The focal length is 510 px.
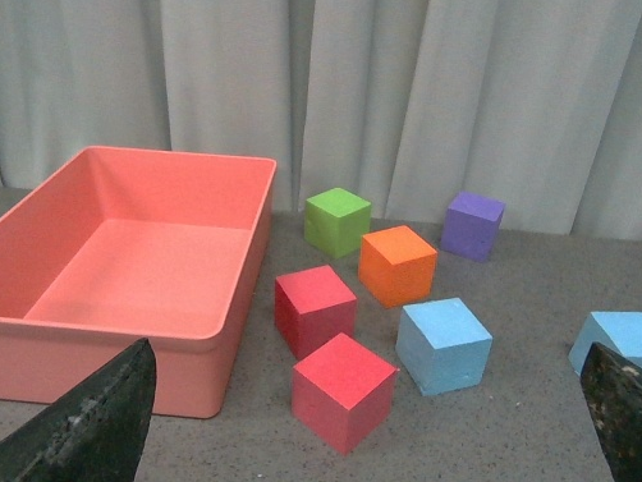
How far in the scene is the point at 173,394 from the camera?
39.8cm

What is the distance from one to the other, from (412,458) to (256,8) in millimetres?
516

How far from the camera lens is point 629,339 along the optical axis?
44.5 centimetres

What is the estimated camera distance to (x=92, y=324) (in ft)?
1.67

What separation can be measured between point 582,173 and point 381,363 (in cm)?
45.2

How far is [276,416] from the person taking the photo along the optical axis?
1.397ft

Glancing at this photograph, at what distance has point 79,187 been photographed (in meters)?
0.62

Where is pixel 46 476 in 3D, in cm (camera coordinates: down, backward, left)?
(3.1, -6.4, 3.6)

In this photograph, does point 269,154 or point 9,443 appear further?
point 269,154

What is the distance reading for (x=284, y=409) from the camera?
1.416ft

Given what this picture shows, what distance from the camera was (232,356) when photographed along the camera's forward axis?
0.45 metres

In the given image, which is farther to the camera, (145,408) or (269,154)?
(269,154)

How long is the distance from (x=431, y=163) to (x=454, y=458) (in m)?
0.40

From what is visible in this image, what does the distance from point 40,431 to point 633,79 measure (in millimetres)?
745

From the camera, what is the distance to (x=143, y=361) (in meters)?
0.09

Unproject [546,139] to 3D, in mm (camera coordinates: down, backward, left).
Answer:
(-129, -659, -289)

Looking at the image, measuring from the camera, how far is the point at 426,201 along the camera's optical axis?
0.72 meters

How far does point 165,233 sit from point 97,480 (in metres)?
0.61

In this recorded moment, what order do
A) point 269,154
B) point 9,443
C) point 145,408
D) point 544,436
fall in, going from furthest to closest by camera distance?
point 269,154
point 544,436
point 145,408
point 9,443

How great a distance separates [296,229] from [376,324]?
21.1cm

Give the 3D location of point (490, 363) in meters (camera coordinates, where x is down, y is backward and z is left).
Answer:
(0.120, -0.495, -0.166)

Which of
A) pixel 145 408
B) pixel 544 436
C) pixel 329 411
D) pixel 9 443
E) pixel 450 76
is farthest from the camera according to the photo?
pixel 450 76

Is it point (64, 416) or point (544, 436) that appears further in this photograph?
point (544, 436)
